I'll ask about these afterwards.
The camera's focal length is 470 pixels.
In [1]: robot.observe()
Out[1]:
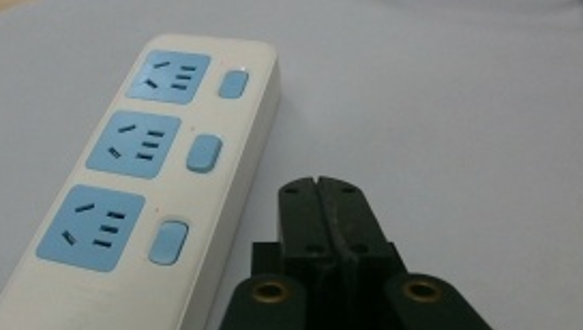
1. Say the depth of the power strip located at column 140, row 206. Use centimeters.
Its depth is about 18.2 centimetres.
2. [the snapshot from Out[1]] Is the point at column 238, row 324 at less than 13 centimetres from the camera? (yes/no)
yes
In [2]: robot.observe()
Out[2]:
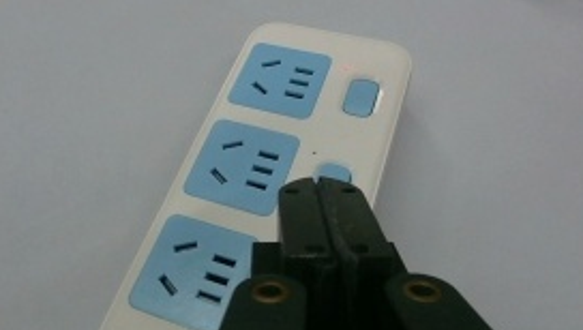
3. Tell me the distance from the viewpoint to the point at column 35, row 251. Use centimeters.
About 18.7 centimetres.
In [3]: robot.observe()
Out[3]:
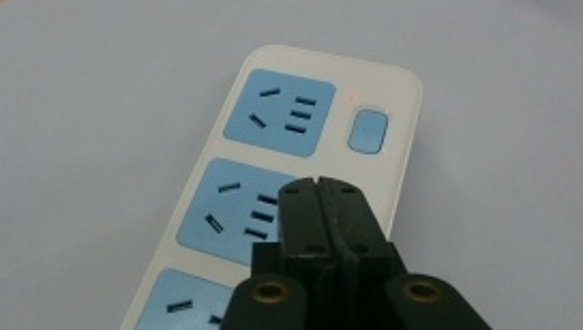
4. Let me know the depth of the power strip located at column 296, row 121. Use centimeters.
That's 17.0 centimetres.
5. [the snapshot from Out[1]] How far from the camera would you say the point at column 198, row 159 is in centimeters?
19.2 centimetres from the camera.
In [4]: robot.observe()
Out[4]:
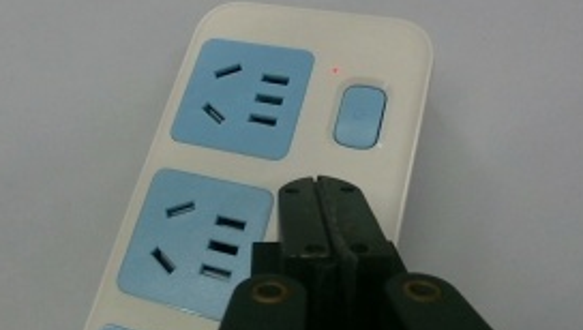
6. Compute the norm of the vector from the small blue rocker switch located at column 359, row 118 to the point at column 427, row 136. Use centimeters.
Somewhere around 3.7 centimetres.
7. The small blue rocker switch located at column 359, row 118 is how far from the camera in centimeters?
I'd estimate 12.2 centimetres.
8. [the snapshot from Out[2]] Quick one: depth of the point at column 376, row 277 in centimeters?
Around 8.0 centimetres.
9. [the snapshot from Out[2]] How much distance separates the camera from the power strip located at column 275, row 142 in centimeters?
Around 17.2 centimetres.
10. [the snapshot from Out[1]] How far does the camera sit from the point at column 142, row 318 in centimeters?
Around 15.7 centimetres.
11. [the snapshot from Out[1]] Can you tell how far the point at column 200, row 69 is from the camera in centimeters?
About 22.6 centimetres.
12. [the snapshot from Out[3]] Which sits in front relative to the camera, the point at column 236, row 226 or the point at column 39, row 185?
That's the point at column 236, row 226.
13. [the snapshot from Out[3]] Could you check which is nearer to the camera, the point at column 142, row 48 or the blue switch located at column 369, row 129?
Going with the blue switch located at column 369, row 129.
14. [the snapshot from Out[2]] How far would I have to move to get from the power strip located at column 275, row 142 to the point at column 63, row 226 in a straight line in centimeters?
They're about 9.9 centimetres apart.
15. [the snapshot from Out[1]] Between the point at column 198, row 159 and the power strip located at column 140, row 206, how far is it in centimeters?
Just about 3.0 centimetres.
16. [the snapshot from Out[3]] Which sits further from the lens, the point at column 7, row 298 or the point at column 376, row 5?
Probably the point at column 376, row 5.
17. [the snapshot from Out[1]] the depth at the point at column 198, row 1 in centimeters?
31.2 centimetres, roughly.
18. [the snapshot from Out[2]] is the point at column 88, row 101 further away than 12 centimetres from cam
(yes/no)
yes
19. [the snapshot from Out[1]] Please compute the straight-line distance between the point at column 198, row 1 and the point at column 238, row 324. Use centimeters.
It's about 28.5 centimetres.
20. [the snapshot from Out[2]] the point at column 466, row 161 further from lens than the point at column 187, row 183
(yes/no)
yes
